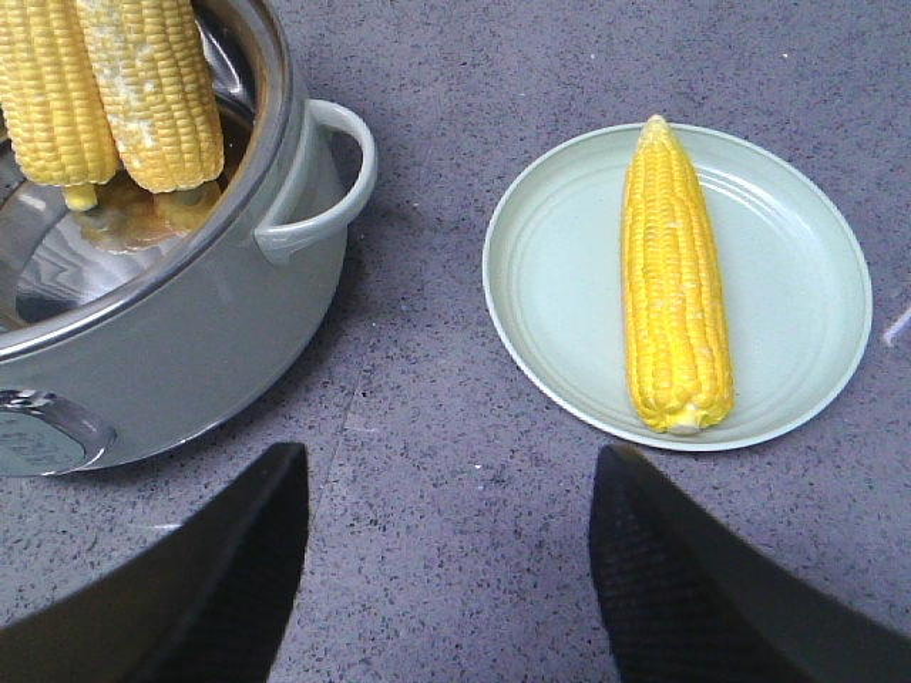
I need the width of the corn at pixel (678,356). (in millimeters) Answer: Approximately 46mm.
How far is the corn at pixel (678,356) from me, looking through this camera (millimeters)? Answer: I'd estimate 321mm.
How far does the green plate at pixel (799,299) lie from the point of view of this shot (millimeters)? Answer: The green plate at pixel (799,299) sits about 374mm away.
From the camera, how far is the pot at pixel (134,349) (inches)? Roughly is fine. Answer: I'd estimate 10in.
